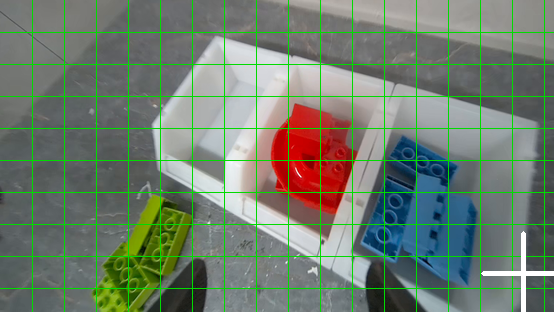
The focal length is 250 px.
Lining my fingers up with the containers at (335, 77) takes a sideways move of 5.6 centimetres right.
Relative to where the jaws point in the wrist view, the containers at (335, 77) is 1.0 centimetres up.
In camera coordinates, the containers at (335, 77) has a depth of 28.0 centimetres.
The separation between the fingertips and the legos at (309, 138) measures 14.0 centimetres.
